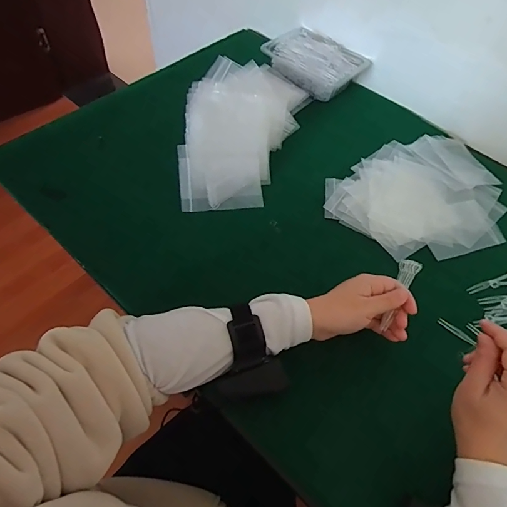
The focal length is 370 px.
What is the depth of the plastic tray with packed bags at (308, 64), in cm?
71.8
